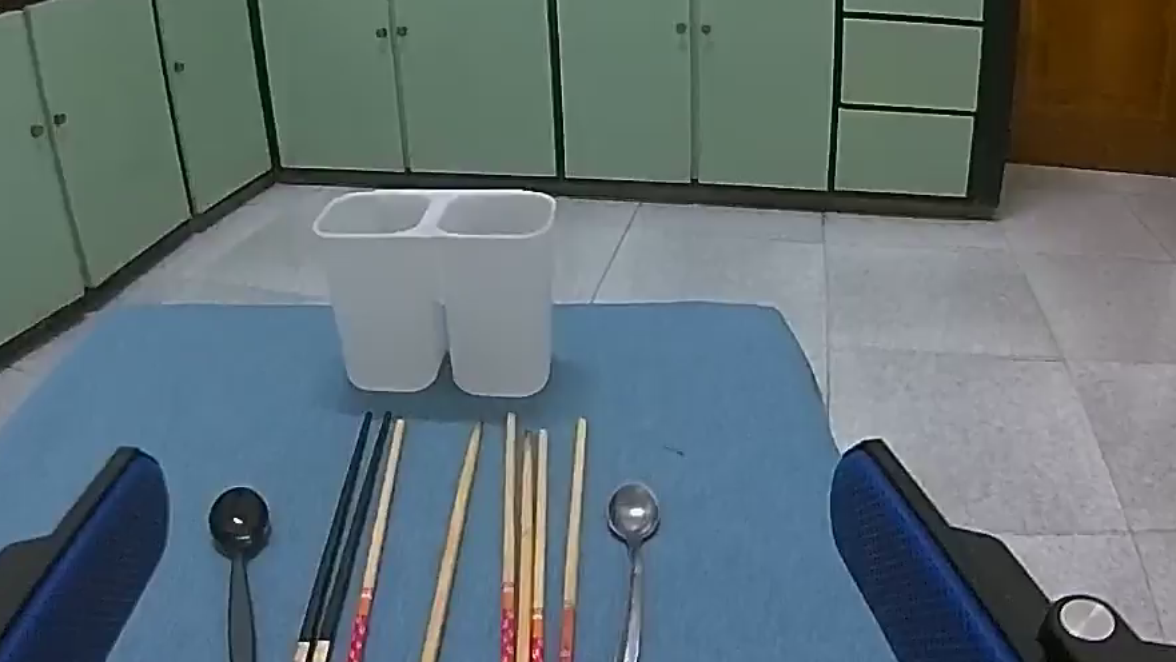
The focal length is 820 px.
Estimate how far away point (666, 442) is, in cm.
47.3
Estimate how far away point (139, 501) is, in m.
0.10
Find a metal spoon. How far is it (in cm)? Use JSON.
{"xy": [630, 514], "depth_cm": 41.4}
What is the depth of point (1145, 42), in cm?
196.0
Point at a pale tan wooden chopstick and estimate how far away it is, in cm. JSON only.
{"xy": [445, 579], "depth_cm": 37.7}
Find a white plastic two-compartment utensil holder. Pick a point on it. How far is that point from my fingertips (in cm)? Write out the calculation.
Where the fingertips would meet: at (507, 442), depth ≈ 12.9 cm
White plastic two-compartment utensil holder: at (430, 272), depth ≈ 50.4 cm
Forward = object depth - fingertip depth = 50.4 - 12.9 = 37.5 cm
Right of the fingertips ≈ -4.4 cm
Down from the fingertips ≈ -0.2 cm
Total distance = √(forward² + right² + down²) = √(37.5² + (-4.4)² + (-0.2)²) = 37.8 cm
